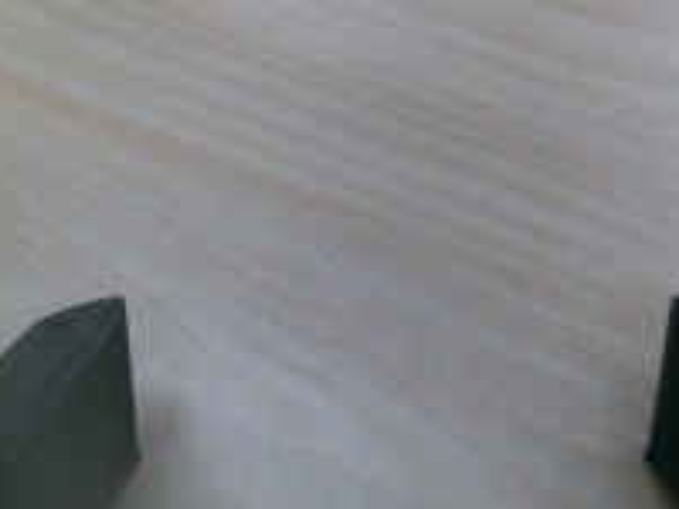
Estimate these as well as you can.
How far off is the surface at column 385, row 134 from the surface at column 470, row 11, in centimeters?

approx. 3.7 centimeters

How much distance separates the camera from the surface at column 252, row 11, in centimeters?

approx. 15.1 centimeters

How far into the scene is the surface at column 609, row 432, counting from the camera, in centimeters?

approx. 10.3 centimeters

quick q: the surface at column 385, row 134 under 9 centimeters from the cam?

no

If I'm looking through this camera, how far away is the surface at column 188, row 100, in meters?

approx. 0.138 meters

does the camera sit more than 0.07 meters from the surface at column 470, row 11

yes

